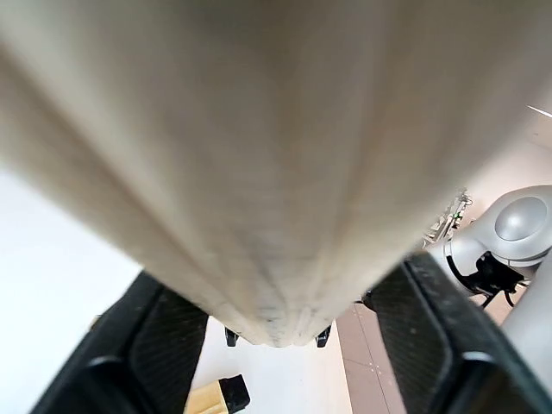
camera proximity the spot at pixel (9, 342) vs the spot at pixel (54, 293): The spot at pixel (9, 342).
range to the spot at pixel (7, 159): 6.8 cm.
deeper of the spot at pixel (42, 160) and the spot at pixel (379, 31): The spot at pixel (42, 160).
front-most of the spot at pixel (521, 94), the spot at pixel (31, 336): The spot at pixel (521, 94).
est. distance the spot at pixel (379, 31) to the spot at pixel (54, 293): 44.0 cm.
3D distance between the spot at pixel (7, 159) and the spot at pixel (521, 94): 11.7 cm.
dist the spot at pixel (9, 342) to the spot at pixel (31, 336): 1.8 cm.
